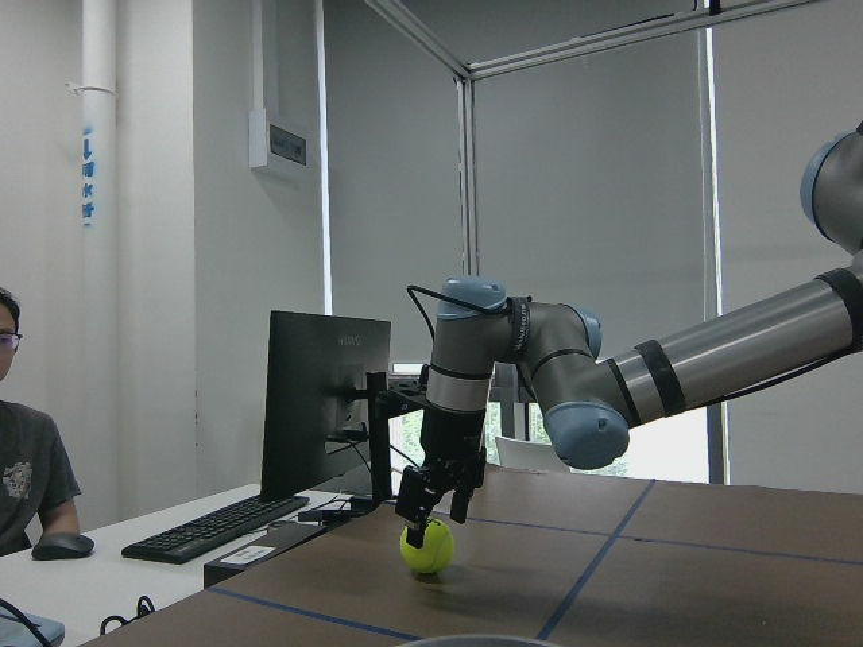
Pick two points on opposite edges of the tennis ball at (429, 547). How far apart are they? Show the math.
Physical size ≈ 6.7 cm
Edge pixels: (402, 557), (452, 539)
Size in the image = √((452 - 402)² + (557 - 539)²) = 53 px
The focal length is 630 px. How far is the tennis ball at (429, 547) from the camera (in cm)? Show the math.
Depth = focal length · physical size / size in the image = 630 · 6.7 / 53 = 79.6 cm
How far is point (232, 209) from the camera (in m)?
2.530
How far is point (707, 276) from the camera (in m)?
2.404
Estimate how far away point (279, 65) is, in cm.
283.6
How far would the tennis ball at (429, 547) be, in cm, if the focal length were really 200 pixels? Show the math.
Depth = focal length · physical size / size in the image = 200 · 6.7 / 53 = 25.3 cm
